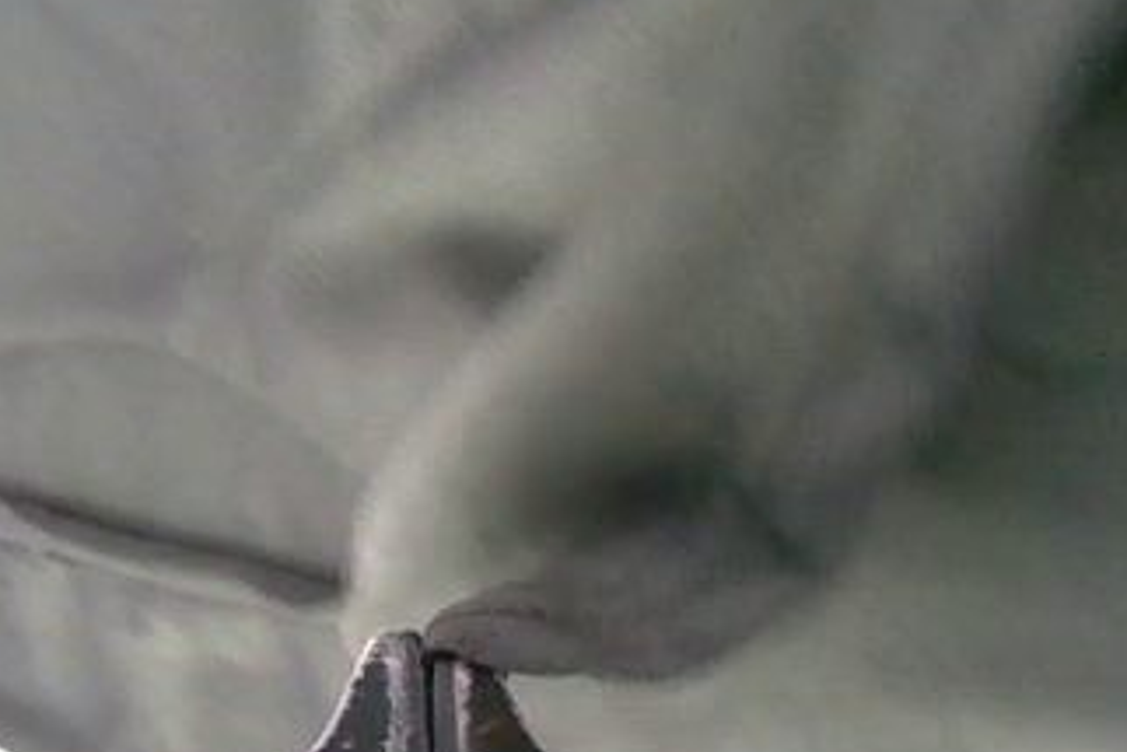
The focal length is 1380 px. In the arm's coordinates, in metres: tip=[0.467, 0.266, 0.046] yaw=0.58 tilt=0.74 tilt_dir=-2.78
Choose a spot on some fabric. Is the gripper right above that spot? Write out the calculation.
Fabric: pixel (778, 187)
Spot straight below the gripper: (558, 553)
Gap right in the image ≈ 0.015 m
Gap up in the image ≈ 0.051 m
Image right, in the arm's axes = (cos(yaw), sin(yaw)) = (cos(0.58), sin(0.58)) = (0.836, 0.548)
Image up, in the arm's axes = (-sin(yaw), cos(yaw)) = (-0.548, 0.836)
Move = gap right · image right + gap up · image up = 0.015 · (0.836, 0.548) + 0.051 · (-0.548, 0.836) = (-0.015, 0.051) m
Target = tip + move = (0.467, 0.266) + (-0.015, 0.051) = (0.452, 0.317) m
Distance to move = √((-0.015)² + 0.051²) = 0.053 m
Lined up (within 0.02 m)? 0.053 ≥ 0.02, so no
